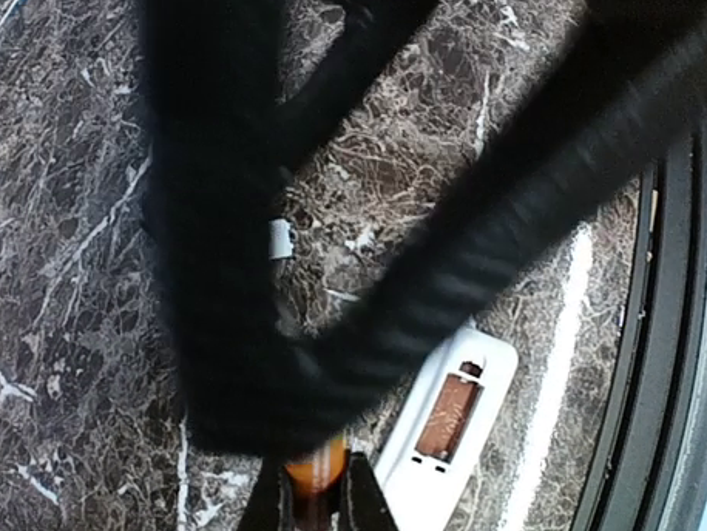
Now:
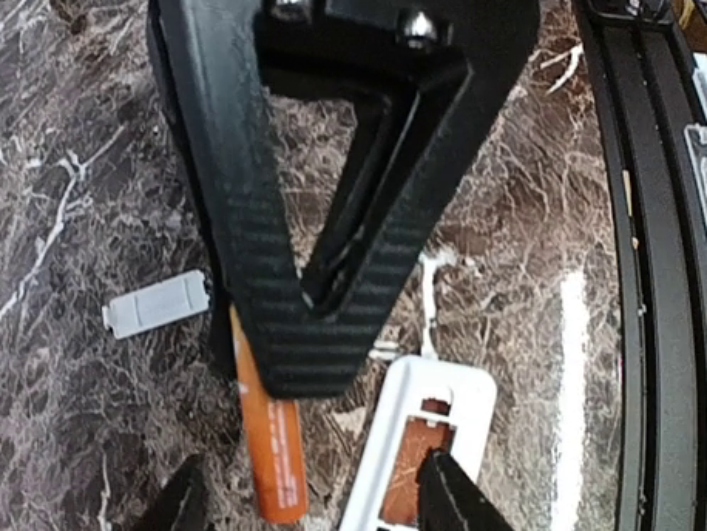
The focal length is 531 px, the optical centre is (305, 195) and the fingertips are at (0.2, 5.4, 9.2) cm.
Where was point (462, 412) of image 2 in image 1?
[490, 378]
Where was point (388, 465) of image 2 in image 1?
[428, 408]
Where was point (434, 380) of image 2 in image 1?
[473, 348]
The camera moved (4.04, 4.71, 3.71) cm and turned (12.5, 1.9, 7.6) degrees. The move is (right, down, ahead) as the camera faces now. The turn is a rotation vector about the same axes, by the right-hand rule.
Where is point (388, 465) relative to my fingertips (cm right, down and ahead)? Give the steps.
In image 1: (428, 408)
Lens distortion: too large to triangulate
Depth by eye ≈ 19.2 cm
Right of the camera ≈ 3.3 cm
Down from the camera ≈ 10.8 cm
Offset = (right, down, depth) - fingertips = (3.3, 10.8, 19.2) - (0.2, 5.4, 9.2) = (3.1, 5.4, 10.0) cm
Is that point where the fingertips would close? no
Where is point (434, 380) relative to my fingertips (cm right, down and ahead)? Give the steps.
In image 1: (473, 348)
Lens distortion: significant, but it mostly cancels in the depth
Corrected for the turn = (473, 348) rotated by (-12.5, -1.9, -7.6) degrees = (496, 456)
Parallax in y = 456 - 380 = 76 px
Pixels from centre = 456 - 195 = 261 px
Depth = (focal length * move down - pixels from centre * move ahead) / parallax = (531 * 4.71 - 261 * 3.71) / 76 = (2501.01 - 968.31) / 76 = 1532.7 / 76 = 20.2 cm
Right of the camera ≈ 5.2 cm
Down from the camera ≈ 7.5 cm
Offset = (right, down, depth) - fingertips = (5.2, 7.5, 20.2) - (0.2, 5.4, 9.2) = (5.0, 2.1, 11.0) cm
Is that point where the fingertips would close? no
